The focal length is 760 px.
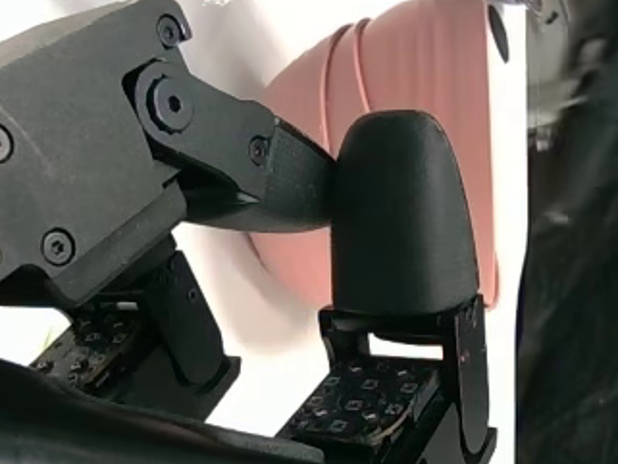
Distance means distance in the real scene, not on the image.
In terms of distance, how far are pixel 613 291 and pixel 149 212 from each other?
2.924 feet

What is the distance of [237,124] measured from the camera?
0.105 meters

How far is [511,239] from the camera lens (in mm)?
625

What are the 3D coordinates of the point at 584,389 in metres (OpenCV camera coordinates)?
(0.313, 0.178, 0.826)

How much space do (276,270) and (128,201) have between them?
0.687ft

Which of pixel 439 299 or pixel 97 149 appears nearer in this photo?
pixel 97 149

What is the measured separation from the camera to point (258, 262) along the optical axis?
11.57 inches

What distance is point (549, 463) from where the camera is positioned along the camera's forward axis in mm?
797

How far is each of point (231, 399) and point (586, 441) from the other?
0.648 meters

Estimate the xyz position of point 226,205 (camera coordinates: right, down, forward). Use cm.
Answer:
(-1.1, -0.4, 11.0)

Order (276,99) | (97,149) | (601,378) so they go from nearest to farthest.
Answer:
(97,149), (276,99), (601,378)

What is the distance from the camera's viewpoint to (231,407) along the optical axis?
258 mm

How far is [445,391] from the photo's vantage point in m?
0.118

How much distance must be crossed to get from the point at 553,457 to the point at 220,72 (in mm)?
657

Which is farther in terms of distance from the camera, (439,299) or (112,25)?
(439,299)

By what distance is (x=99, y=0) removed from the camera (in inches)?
9.83

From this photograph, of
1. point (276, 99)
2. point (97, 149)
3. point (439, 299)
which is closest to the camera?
point (97, 149)

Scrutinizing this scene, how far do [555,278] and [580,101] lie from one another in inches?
29.11

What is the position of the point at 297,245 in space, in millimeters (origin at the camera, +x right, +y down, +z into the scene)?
(-4, 5, 280)

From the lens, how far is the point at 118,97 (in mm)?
87

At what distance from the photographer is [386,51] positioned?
275 mm

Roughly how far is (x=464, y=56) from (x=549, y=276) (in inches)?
29.14

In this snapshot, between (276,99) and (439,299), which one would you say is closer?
(439,299)
